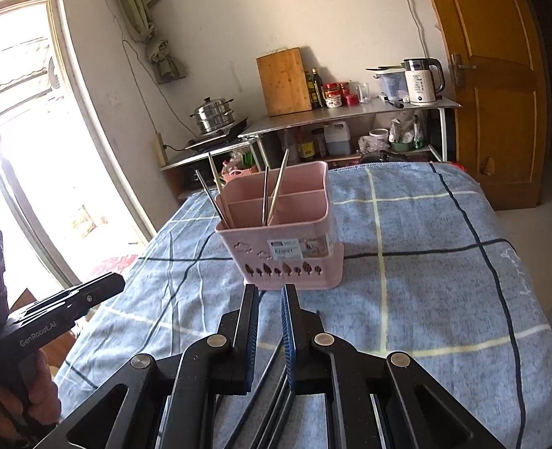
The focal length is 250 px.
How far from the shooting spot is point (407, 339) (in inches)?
8.64

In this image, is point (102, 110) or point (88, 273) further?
point (88, 273)

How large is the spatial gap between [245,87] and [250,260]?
161.4 cm

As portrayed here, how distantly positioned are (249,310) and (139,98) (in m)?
1.78

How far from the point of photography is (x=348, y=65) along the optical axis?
1301mm

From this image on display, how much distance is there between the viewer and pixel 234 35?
133.8 centimetres

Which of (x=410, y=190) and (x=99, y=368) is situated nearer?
(x=99, y=368)

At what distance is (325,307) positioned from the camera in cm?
29.5

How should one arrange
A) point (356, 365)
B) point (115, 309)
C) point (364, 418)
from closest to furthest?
point (364, 418)
point (356, 365)
point (115, 309)

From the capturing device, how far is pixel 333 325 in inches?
10.61

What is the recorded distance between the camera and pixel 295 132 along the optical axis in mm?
1551

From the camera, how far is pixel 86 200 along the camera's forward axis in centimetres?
316.3

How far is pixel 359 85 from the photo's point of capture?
1.36 m

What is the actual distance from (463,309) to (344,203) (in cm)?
31.3

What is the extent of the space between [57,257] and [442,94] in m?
2.27

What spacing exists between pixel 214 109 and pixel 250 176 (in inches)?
50.35

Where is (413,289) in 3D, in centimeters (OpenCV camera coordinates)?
(17.3, 8.0, 26.7)

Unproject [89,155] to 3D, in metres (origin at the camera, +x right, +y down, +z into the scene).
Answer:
(-1.225, -0.465, 1.240)

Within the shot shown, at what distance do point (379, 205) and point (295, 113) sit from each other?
1.29 meters

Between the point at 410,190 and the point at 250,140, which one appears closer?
the point at 410,190

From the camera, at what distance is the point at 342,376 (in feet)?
0.20

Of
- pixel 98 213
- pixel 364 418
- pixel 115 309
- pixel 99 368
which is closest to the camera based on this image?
pixel 364 418

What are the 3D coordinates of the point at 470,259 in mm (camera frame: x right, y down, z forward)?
(271, 46, 262)
